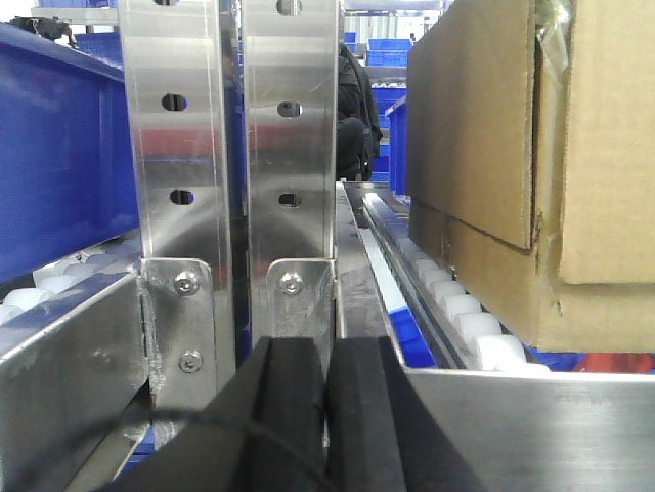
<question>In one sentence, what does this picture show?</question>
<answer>It shows a close view of metal posts and roller tracks in what looks like a storage or warehouse area, with cardboard on the right and blue containers around.</answer>
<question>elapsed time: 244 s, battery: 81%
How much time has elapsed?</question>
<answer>The elapsed time is 244 s.</answer>
<question>From this vantage point, how far off is the carton at (512, 174)? No need to be exact.</question>
<answer>approximately 27 centimetres</answer>
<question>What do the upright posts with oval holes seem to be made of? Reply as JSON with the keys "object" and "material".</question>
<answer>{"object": "upright posts with oval holes", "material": "metal"}</answer>
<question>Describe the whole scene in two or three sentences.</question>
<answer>Two upright metal posts with oval holes stand between two rows of white rollers, with a large blue object on the left and brown cardboard on the right. Dark gripper fingers reach in from the bottom of the view. In the background, someone or something in dark clothing is partly hidden behind the posts, with stacked blue containers further back.</answer>
